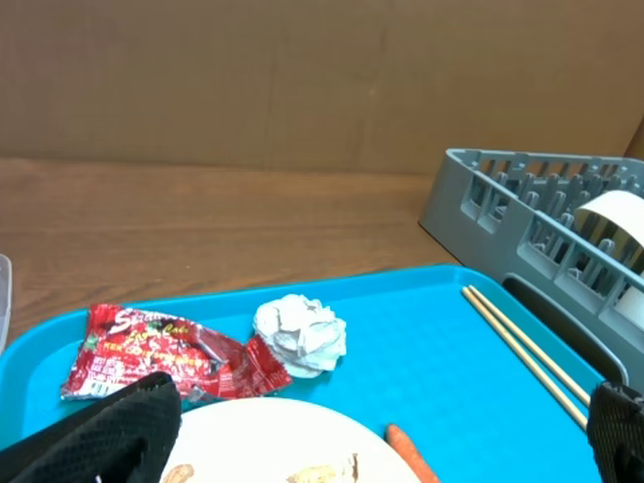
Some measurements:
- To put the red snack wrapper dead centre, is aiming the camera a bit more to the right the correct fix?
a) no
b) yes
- a
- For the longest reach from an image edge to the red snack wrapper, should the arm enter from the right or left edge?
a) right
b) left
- a
